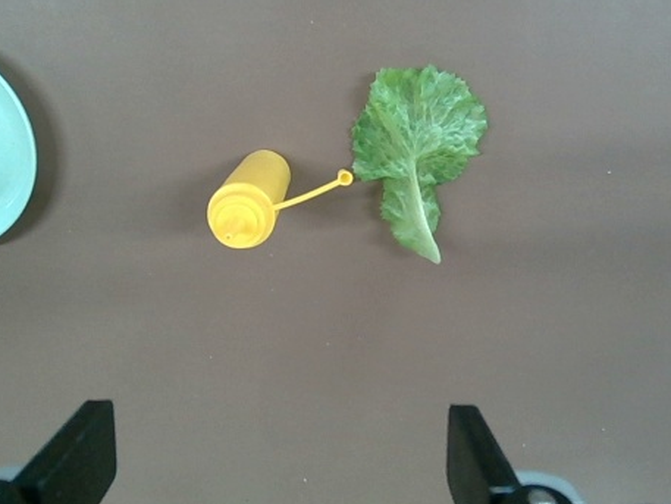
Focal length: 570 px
Sweeping your eyes across this photo in one direction, from which side, left or right, should you start so that the yellow bottle near (242, 209) is seen before the lettuce?
(A) right (B) left
=> (B) left
To line up the gripper with the lettuce, which way, left or right, should the lettuce be moved in the camera's view?
(A) right (B) left
=> (B) left
After mirroring the image top-to-bottom, which would appear higher, the lettuce or the yellow bottle near (242, 209)?
(A) the lettuce (B) the yellow bottle
=> (B) the yellow bottle
If the gripper swept sideways toward the yellow bottle near (242, 209), which of its sides, right or left, would the gripper reach last, as seen from the camera?
(A) right (B) left
=> (B) left
